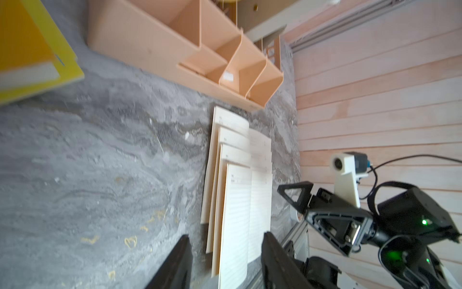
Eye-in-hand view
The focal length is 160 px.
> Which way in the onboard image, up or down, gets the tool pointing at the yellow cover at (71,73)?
Up in the wrist-cam view.
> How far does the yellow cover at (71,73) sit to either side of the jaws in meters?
Approximately 0.141 m left.
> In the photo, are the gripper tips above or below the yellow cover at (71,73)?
The gripper tips appear below the yellow cover at (71,73) in the photo.
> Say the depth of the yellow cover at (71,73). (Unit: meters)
Depth: 0.147 m.
